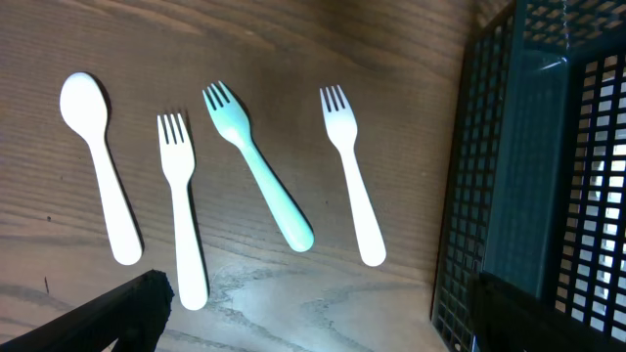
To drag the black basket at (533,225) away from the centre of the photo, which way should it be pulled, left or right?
right
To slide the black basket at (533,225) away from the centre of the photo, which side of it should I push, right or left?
left
